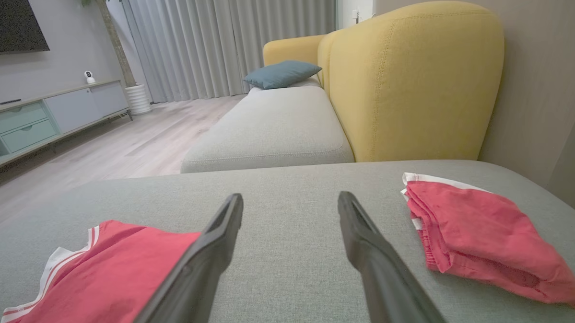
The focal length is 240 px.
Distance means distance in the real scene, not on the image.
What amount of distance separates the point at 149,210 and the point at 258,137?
1.440 ft

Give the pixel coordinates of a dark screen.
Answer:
[11, 20]

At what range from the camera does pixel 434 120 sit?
578 millimetres

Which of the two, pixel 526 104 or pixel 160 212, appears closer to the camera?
pixel 160 212

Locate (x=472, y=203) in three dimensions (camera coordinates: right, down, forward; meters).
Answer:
(0.242, 0.055, 0.300)

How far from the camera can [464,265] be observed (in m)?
0.221

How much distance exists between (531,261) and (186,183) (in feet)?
1.797

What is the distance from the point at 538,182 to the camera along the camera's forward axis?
0.467 meters

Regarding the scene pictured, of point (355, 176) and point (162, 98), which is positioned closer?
point (355, 176)

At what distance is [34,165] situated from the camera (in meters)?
1.903

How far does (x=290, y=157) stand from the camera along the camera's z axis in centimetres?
71.2

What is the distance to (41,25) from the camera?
2.308 meters

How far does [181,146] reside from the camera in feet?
6.285

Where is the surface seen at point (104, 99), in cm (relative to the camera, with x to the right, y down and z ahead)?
(-201.5, -67.9, 260.4)

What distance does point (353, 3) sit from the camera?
2.276 meters

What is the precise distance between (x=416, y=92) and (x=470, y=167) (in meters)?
0.205

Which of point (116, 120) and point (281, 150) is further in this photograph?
point (116, 120)

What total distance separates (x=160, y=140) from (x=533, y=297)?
2.375 meters
